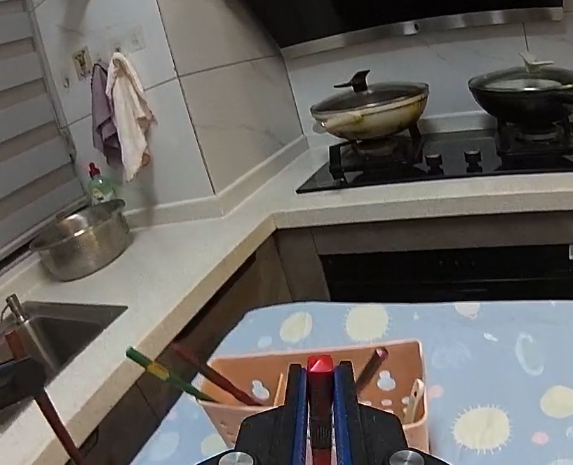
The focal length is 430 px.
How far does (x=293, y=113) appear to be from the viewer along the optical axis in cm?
145.1

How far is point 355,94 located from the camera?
1.075 m

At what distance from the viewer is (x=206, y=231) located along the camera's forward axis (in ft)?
3.264

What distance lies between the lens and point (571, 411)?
35.4 centimetres

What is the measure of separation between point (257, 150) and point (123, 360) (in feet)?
2.572

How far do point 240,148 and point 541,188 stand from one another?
0.756m

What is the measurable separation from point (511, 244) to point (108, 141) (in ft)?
3.199

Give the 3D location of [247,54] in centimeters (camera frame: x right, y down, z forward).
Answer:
(-12.2, -52.6, 120.9)

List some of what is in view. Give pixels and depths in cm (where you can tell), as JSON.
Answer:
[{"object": "pink perforated utensil basket", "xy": [390, 396], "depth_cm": 36.4}, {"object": "red chopstick", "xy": [320, 431]}]

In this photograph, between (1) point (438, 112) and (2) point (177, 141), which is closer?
(2) point (177, 141)

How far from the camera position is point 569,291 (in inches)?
30.88

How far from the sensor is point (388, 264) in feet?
3.090

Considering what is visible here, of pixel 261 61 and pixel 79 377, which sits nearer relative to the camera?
pixel 79 377

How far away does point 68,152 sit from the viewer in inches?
46.43

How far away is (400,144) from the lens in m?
1.114

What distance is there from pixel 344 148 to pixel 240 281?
52.4 cm

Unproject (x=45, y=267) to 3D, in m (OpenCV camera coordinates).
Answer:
(-0.656, 0.080, 1.049)

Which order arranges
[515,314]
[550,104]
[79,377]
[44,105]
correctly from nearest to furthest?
[515,314], [79,377], [550,104], [44,105]
